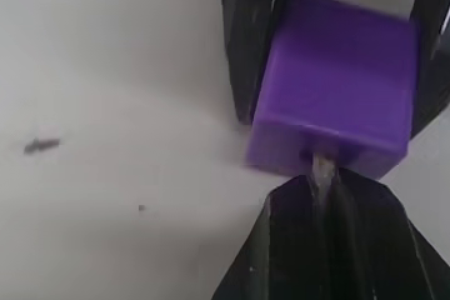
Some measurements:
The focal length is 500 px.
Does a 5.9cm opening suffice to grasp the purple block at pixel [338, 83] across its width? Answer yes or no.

yes

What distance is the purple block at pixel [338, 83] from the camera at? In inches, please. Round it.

4

